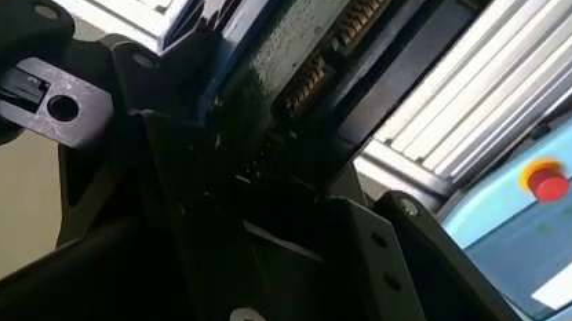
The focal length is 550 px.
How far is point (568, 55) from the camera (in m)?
0.451
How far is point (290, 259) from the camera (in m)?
0.094
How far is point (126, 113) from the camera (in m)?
0.102
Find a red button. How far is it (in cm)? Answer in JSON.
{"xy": [547, 181], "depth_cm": 44.4}
